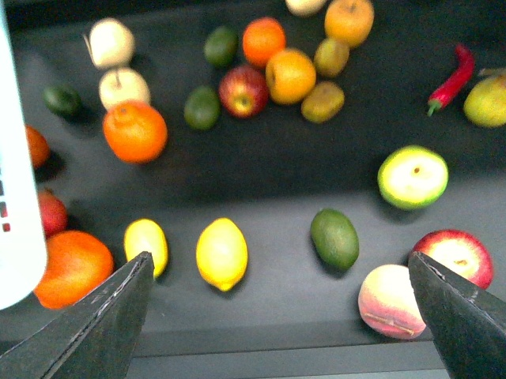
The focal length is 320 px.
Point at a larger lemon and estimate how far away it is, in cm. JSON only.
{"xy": [221, 253], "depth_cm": 38.7}
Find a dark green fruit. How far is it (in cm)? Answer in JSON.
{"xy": [334, 236], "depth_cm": 39.4}
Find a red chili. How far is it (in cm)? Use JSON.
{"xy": [451, 78], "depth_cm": 53.0}
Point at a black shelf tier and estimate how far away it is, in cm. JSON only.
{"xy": [277, 182], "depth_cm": 48.7}
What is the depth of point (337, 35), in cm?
57.8
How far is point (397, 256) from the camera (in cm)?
41.5
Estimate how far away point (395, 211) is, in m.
0.445
